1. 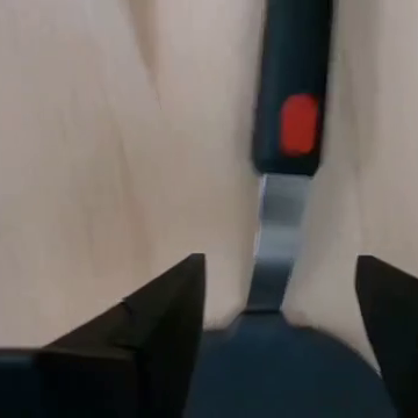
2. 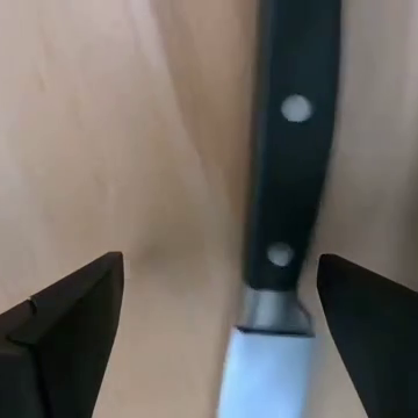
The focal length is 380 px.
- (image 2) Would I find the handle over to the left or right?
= right
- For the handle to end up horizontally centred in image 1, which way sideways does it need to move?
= left
